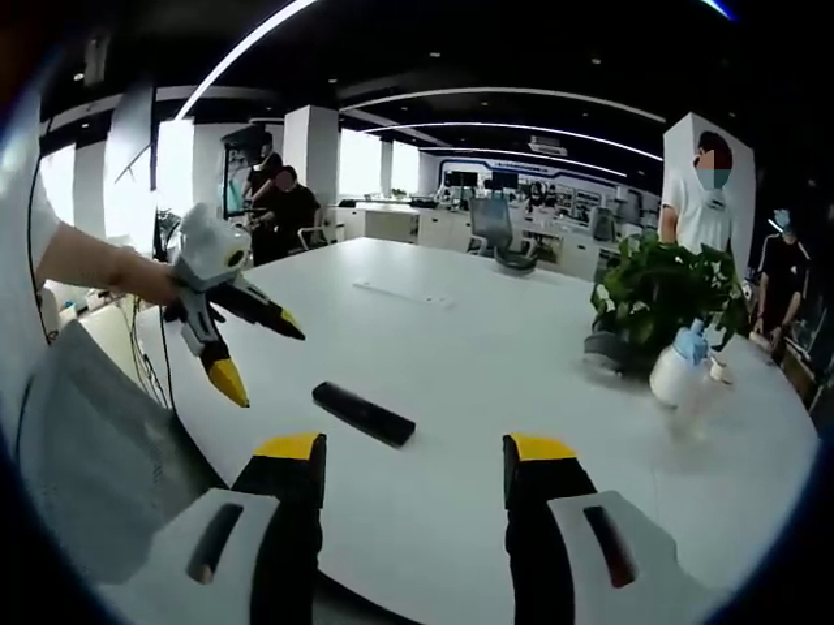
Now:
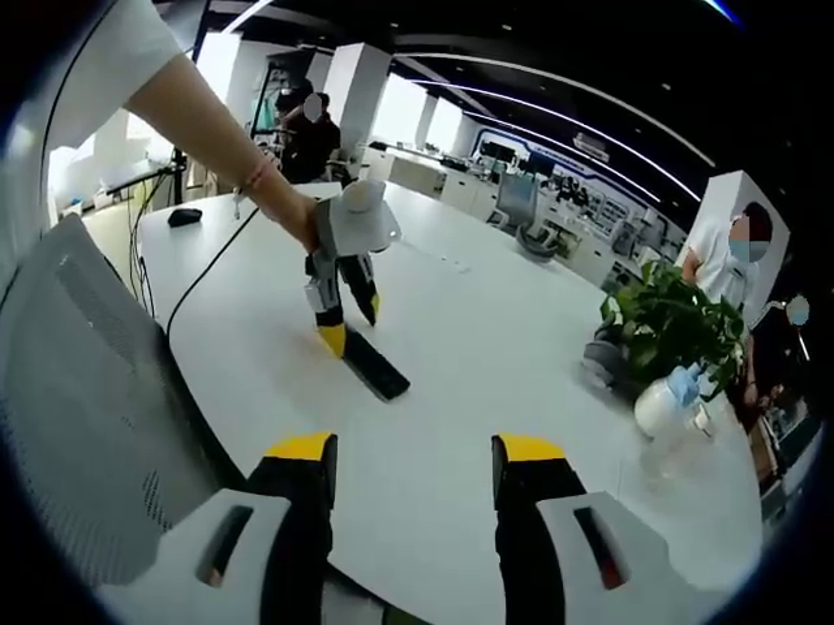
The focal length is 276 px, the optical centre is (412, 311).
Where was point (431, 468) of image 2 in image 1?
[451, 497]
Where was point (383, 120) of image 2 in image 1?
[346, 176]
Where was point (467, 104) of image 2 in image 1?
[421, 141]
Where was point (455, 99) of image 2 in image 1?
[409, 139]
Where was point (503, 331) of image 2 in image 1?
[499, 352]
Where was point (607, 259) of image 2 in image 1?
[592, 249]
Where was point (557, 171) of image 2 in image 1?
[522, 180]
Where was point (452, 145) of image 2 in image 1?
[417, 184]
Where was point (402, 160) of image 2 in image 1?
[373, 212]
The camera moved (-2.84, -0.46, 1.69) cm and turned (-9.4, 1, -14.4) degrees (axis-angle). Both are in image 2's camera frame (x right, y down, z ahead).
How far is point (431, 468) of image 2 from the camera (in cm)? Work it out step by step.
Same point in image 1: (451, 497)
Lens distortion: too large to triangulate
Depth ≈ 25.1 cm
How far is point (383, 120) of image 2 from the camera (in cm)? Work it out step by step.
Same point in image 1: (346, 176)
Lens distortion: too large to triangulate
Depth ≈ 413.3 cm
